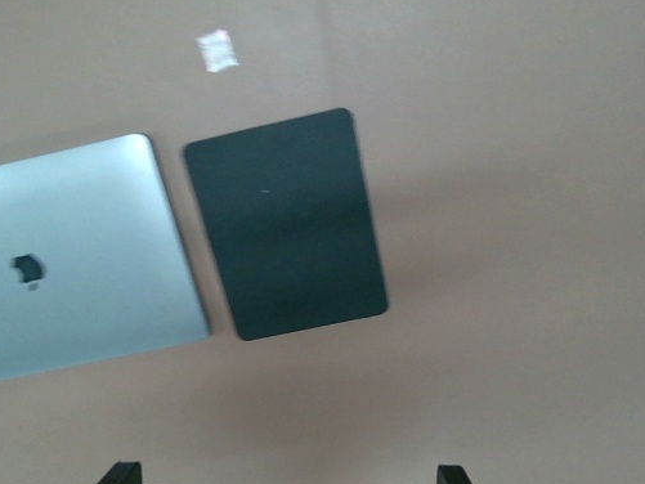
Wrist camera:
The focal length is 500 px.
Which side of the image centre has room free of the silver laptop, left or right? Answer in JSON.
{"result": "right"}
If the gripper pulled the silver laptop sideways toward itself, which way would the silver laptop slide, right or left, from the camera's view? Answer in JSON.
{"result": "right"}
